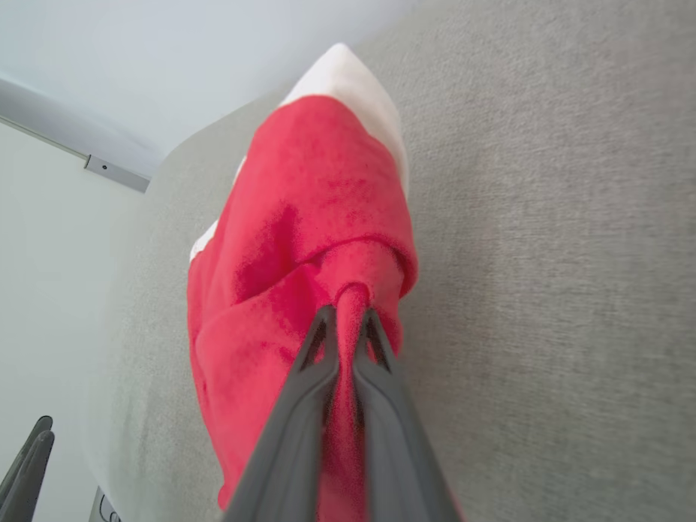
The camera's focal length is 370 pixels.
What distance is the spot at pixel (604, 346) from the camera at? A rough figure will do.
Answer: approx. 12 cm
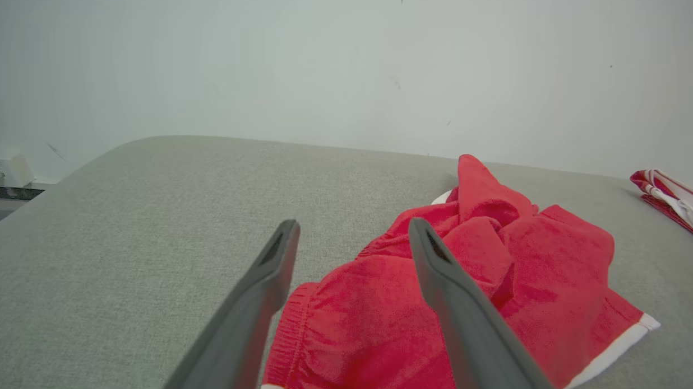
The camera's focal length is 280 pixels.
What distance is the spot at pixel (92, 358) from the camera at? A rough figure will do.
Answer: approx. 16 cm
